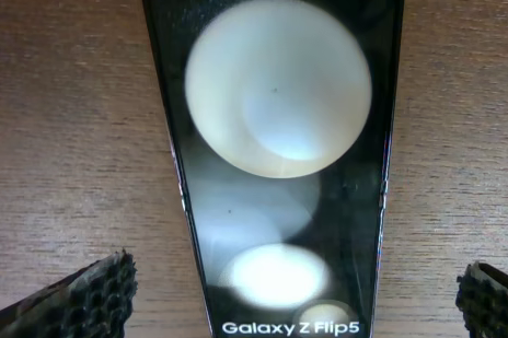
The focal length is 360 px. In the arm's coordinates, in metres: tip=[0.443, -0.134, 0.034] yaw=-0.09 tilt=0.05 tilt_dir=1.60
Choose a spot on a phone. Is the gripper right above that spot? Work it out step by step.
Phone: pixel (286, 230)
Going straight down, the gripper lands at: (303, 209)
Error right in the picture ≈ -0.006 m
Error up in the picture ≈ -0.010 m
Picture right, in the arm's axes = (cos(yaw), sin(yaw)) = (cos(-0.09), sin(-0.09)) = (0.996, -0.090)
Picture up, in the arm's axes = (-sin(yaw), cos(yaw)) = (0.090, 0.996)
Move = error right × picture right + error up × picture up = -0.006 × (0.996, -0.090) + (-0.010) × (0.090, 0.996) = (-0.007, -0.009) m
New position = tip + move = (0.443, -0.134) + (-0.007, -0.009) = (0.436, -0.143) m
Length of the move = √((-0.007)² + (-0.009)²) = 0.011 m
Lined up (within 0.02 m)? 0.011 < 0.02, so yes
